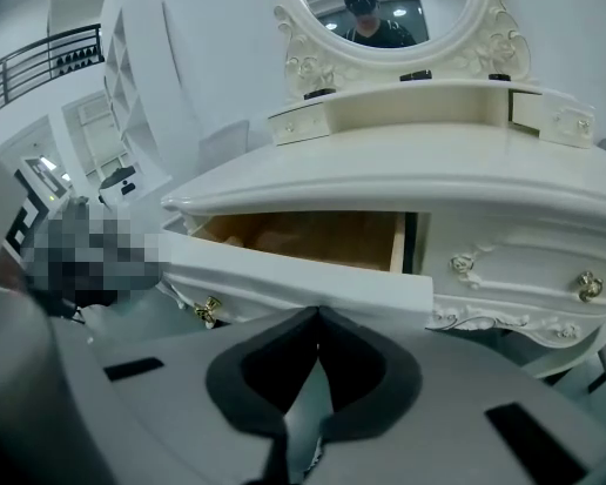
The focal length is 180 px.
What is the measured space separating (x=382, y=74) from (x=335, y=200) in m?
0.42

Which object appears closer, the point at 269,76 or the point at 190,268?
the point at 190,268

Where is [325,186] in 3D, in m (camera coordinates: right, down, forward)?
(0.018, -0.046, 0.138)

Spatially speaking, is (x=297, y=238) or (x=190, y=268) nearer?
(x=190, y=268)

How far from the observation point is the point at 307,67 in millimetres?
344

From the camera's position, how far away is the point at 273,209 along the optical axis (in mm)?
178

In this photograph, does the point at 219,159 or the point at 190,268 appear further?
the point at 219,159

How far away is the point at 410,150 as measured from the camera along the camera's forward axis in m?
0.15

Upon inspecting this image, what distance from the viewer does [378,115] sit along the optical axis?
352 millimetres

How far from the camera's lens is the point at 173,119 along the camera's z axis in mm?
701

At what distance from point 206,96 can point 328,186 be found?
944 mm

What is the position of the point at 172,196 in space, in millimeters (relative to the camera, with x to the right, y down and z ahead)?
(-268, -86, 312)

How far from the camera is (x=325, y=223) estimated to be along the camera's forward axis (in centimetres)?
32.8

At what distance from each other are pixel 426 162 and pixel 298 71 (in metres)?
0.49

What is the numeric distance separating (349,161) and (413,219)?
0.283ft

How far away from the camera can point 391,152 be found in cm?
15.8

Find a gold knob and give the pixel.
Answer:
(586, 285)

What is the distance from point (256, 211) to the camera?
19.1cm
